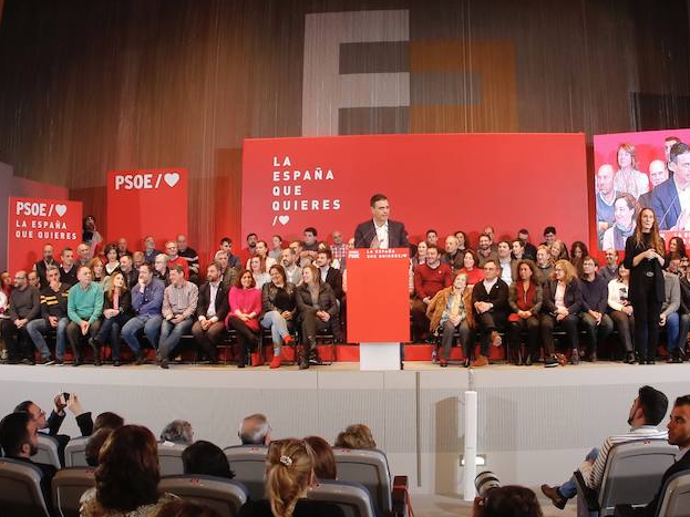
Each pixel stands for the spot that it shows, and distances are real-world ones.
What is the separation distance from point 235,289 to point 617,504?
436 centimetres

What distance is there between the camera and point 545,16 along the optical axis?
32.3 feet

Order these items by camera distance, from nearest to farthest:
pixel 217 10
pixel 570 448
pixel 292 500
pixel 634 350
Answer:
pixel 292 500 → pixel 570 448 → pixel 634 350 → pixel 217 10

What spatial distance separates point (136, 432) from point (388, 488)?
3.95ft

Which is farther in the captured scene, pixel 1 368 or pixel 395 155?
pixel 395 155

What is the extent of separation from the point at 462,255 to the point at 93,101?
6.39m

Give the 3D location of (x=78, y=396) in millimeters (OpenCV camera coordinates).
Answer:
(-2040, 1063, 5815)

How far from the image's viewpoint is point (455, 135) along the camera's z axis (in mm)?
8747

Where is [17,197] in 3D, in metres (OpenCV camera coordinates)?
(-3.99, -0.75, 9.31)

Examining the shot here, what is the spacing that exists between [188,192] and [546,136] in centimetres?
496

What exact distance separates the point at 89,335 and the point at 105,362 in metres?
0.29

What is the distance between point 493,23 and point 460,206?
9.56ft

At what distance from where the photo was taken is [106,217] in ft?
34.7

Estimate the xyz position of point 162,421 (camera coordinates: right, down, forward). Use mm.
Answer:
(-1332, 1194, 5501)

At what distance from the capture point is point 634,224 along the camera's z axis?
841 cm

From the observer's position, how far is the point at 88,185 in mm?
10860

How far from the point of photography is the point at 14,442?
10.6ft

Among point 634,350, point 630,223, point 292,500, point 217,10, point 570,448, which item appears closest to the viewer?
point 292,500

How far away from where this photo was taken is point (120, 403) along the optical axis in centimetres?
566

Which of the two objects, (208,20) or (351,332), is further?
(208,20)

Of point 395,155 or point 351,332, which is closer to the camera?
point 351,332

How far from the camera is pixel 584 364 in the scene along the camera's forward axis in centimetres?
585

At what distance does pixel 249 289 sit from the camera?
6.64 meters
